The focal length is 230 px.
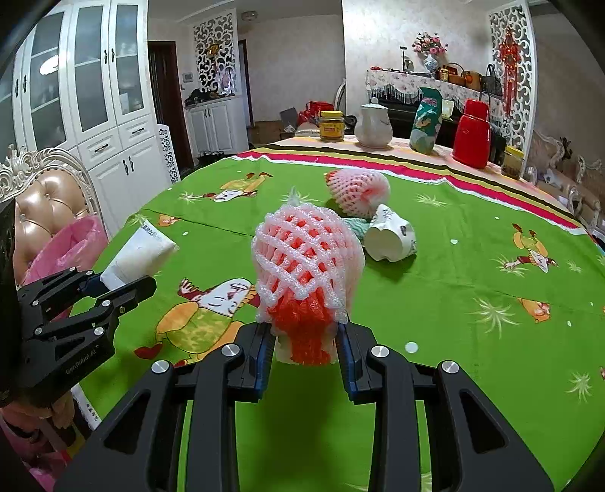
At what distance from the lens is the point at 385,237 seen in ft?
0.825

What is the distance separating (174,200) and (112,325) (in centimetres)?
40.0

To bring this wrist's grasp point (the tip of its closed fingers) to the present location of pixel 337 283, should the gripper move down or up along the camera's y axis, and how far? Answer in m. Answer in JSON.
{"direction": "up", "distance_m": 0.022}

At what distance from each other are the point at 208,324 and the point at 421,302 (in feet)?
0.719

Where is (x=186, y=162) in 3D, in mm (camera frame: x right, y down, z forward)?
(-1761, -1297, 2983)

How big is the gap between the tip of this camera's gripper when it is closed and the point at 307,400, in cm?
8.2

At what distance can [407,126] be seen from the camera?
5.981 ft

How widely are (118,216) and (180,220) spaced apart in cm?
152.7

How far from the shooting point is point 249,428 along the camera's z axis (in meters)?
0.133

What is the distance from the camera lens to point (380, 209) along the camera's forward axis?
289 millimetres

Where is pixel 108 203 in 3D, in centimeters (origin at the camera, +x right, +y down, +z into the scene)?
(-140.5, -33.8, 120.9)

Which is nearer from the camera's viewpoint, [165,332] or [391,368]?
[391,368]

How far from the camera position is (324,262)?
99 millimetres

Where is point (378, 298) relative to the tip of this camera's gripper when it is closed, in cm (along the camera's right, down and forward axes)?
(7.5, 1.3, 10.1)

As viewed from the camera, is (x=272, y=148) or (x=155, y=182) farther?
(x=155, y=182)

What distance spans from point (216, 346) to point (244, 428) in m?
0.082

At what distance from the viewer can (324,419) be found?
13.9cm

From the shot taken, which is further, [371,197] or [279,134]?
[279,134]

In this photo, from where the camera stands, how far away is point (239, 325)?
8.18 inches

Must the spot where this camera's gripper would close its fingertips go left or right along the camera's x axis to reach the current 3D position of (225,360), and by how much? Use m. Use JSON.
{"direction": "left", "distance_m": 0.028}

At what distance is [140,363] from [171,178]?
223.1 cm

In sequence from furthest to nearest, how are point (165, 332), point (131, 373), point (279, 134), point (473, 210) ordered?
point (279, 134) > point (473, 210) > point (165, 332) > point (131, 373)

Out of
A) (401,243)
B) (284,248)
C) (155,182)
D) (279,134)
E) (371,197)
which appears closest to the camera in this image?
(284,248)

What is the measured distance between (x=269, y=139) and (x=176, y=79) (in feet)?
6.597

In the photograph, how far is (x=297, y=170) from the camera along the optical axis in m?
0.522

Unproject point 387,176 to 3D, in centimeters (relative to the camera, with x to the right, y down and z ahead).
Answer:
(18.5, -16.3, 47.9)

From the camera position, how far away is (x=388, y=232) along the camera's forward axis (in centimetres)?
24.5
